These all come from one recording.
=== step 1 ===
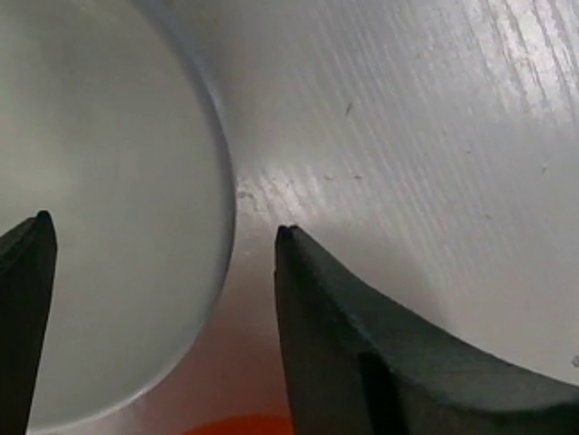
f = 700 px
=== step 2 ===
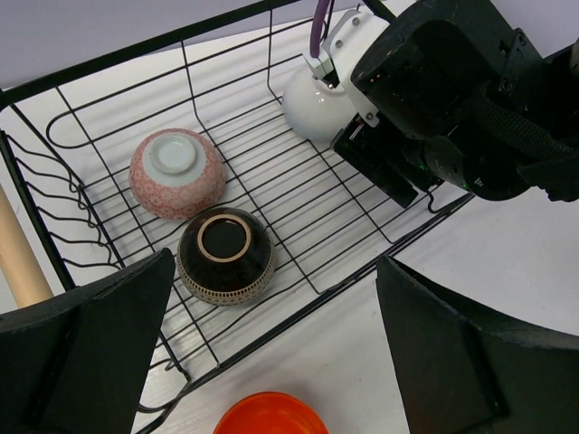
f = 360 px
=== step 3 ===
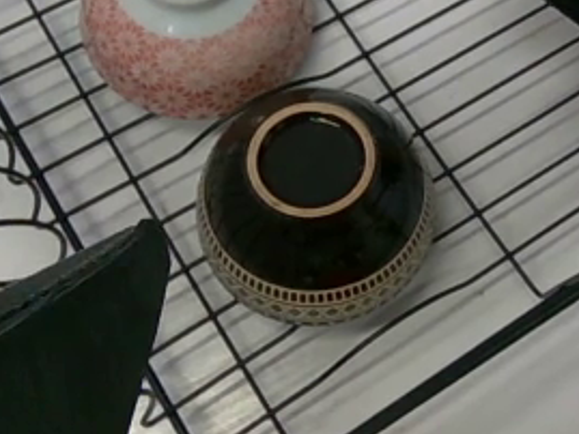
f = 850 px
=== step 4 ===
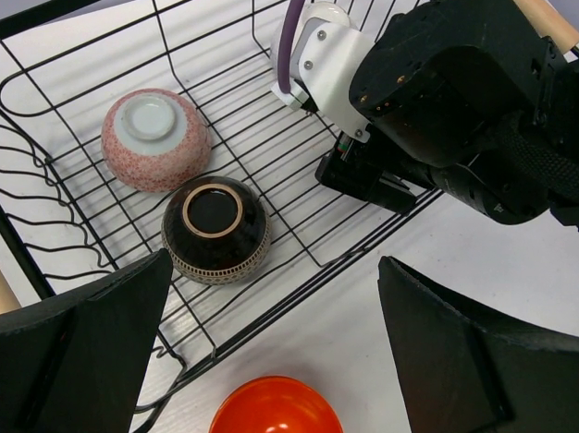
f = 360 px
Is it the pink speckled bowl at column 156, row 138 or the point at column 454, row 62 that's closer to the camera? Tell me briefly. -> Should be the point at column 454, row 62.
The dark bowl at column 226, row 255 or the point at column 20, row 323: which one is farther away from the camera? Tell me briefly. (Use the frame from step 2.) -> The dark bowl at column 226, row 255 sits farther back.
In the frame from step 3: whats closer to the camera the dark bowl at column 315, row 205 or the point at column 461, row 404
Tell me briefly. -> The dark bowl at column 315, row 205 is closer.
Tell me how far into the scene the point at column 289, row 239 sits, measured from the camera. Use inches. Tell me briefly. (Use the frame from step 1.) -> It's about 5.3 inches away.
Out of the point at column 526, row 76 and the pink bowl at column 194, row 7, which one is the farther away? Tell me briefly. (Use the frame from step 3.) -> The point at column 526, row 76 sits farther back.
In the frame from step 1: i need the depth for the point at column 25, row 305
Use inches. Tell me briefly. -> Roughly 4.8 inches.
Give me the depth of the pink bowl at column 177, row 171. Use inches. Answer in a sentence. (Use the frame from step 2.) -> The pink bowl at column 177, row 171 sits about 15.3 inches away.
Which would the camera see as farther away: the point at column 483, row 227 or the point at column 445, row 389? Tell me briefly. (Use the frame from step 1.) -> the point at column 483, row 227
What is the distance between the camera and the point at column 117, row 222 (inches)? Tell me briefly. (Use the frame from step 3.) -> Roughly 17.0 inches.
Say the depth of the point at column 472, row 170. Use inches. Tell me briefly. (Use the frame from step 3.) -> Depth: 17.2 inches.
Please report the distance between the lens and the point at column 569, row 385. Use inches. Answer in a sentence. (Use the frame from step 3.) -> The camera is 16.0 inches from the point at column 569, row 385.
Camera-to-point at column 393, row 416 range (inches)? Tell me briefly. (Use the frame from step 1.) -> It's 2.6 inches away.
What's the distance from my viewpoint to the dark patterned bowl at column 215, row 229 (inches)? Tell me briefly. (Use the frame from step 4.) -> Roughly 12.7 inches.
